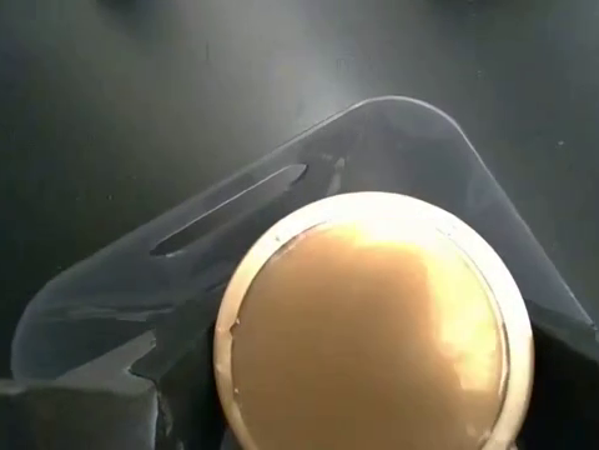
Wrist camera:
Determine whether the brown jar near (372, 328) or the point at (26, 161) is closer to the camera. Answer in JSON.
=> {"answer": "brown jar near (372, 328)"}
Compute the norm of the vector from the point at (302, 240) to the brown jar near (372, 328). Use cm. Answer in JSON.
=> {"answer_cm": 2.1}
Guess how far the point at (46, 174) is from the lens. Use cm. Answer in JSON.
=> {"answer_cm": 21.1}
In this photo, does the point at (302, 400) lie less than 3cm from the point the shot was taken from? Answer in JSON.
=> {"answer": false}
